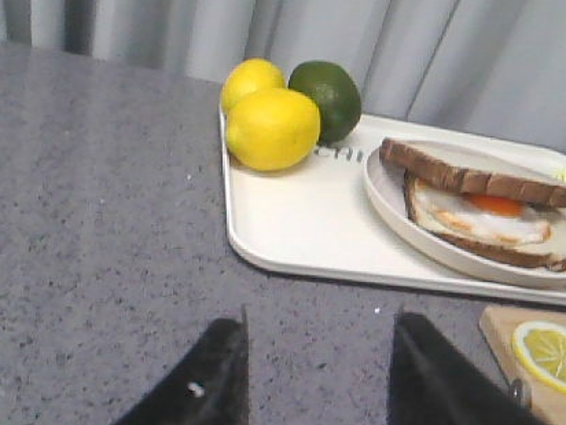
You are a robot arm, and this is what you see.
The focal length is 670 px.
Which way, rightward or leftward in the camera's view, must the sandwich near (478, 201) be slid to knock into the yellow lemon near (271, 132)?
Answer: leftward
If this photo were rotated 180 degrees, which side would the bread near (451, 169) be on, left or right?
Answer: left
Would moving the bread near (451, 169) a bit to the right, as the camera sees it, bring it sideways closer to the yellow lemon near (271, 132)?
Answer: no
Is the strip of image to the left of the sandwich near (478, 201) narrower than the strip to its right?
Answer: no
